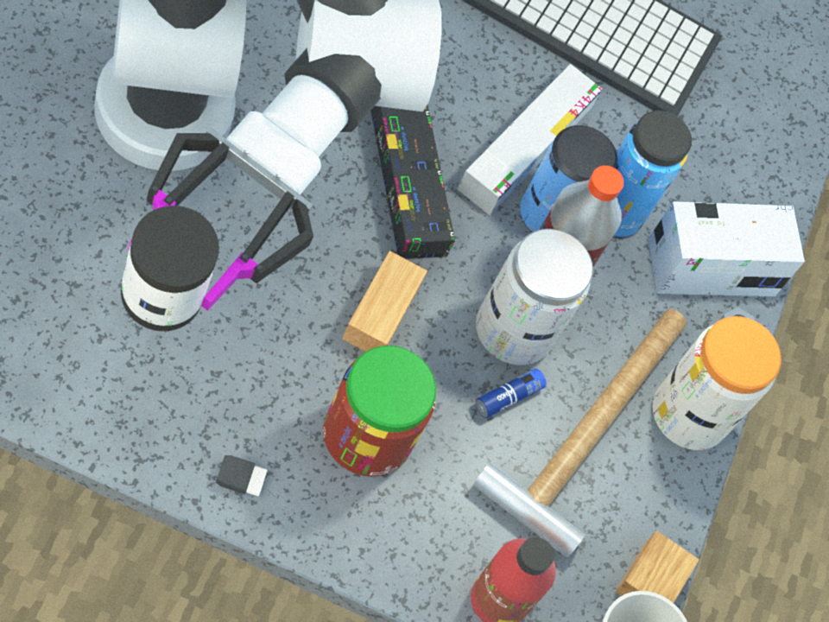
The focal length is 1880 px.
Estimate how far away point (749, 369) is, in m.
1.710
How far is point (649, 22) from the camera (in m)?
2.033
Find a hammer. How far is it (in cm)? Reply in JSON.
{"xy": [579, 444], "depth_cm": 177.0}
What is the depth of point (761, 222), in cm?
187.0
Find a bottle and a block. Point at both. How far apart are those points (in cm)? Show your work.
Bottle: pixel (514, 580), depth ≈ 161.6 cm
Block: pixel (384, 303), depth ≈ 178.4 cm
Gap across the image ≈ 26.5 cm
Depth gap = 178.4 - 161.6 = 16.8 cm
Straight-line distance = √(gap across the image² + depth gap²) = √(26.5² + 16.8²) = 31.4 cm
